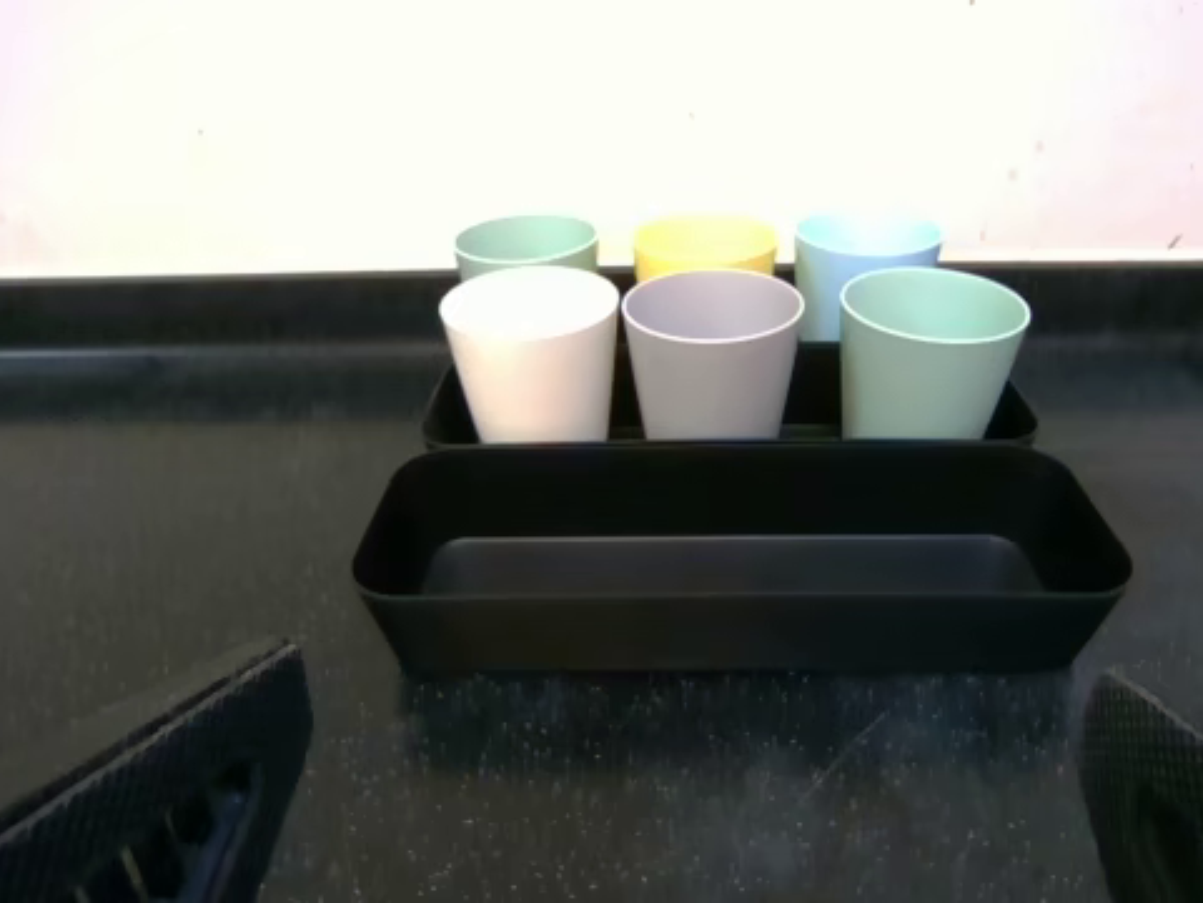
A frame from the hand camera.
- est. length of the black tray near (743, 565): 26.6 centimeters
